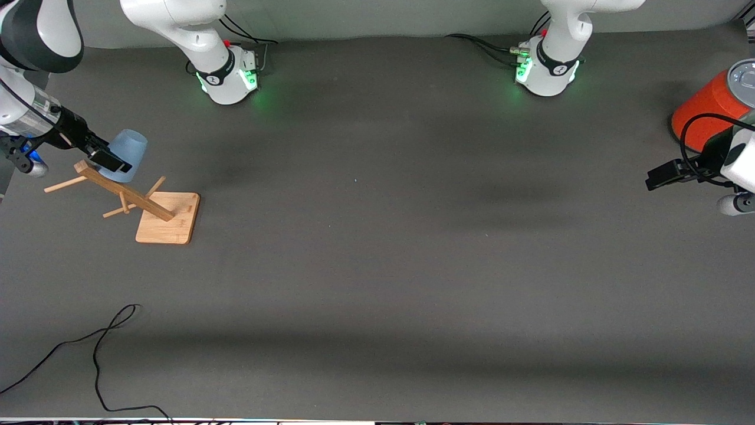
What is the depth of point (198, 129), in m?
1.24
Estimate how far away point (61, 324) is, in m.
1.04
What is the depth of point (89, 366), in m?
1.00
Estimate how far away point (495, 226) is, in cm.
108.7
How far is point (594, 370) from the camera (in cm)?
94.2
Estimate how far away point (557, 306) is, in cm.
100.0
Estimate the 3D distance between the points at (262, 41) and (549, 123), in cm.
100.7
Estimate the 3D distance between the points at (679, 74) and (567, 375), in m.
1.02
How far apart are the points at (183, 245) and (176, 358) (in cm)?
30.2
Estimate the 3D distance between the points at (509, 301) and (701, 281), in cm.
50.0
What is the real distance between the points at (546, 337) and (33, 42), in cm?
116.5
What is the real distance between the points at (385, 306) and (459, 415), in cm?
31.3
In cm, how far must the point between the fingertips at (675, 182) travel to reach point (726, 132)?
16.0
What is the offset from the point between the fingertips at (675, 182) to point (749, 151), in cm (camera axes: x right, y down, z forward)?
-6.5, -2.2, -20.5
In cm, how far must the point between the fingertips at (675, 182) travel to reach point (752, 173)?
21.6
